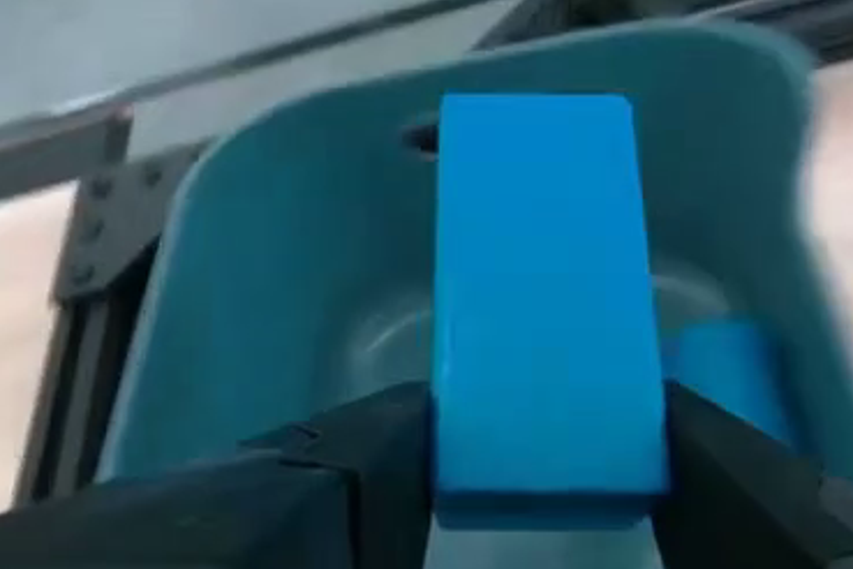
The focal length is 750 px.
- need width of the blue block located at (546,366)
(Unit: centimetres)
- 3.0 cm.
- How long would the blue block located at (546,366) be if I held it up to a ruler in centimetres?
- 6.6 cm.
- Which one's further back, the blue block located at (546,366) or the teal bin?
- The teal bin.
